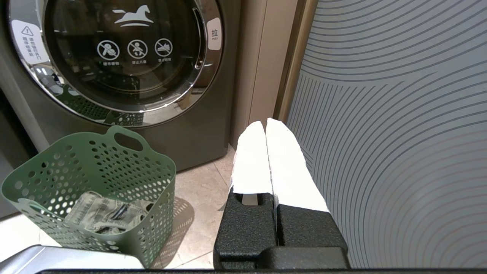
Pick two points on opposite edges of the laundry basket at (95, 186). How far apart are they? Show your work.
Actual size ≈ 46.1 cm
Edges: (46, 148), (166, 241)
Apparent size = √((166 − 46)² + (241 − 148)²) = 152 px
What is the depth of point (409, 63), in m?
0.379
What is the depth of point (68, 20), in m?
0.600
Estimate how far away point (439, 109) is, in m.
0.362
